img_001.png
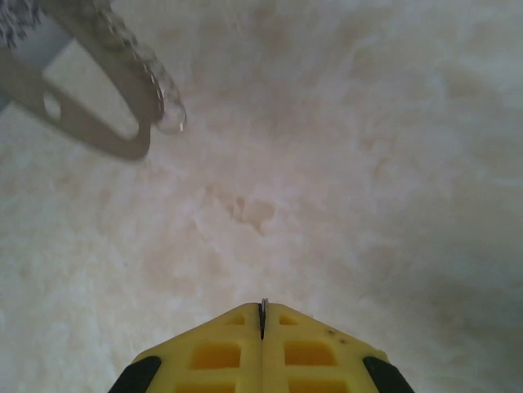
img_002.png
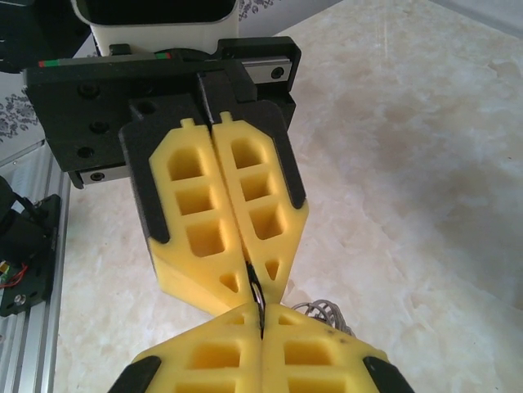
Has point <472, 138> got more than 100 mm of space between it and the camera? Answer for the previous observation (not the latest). Yep.
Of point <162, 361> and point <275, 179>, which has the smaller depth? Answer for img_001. Point <162, 361>.
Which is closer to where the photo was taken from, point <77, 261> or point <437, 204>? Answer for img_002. Point <437, 204>.
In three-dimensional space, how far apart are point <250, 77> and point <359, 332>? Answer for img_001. 270 mm.
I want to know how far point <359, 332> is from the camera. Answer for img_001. 202 mm.
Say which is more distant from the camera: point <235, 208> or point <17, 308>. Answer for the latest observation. Point <17, 308>.
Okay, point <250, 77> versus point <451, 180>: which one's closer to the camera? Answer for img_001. Point <451, 180>.
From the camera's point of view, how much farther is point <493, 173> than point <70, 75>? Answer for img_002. 236 mm.
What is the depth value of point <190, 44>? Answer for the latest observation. 123 mm.
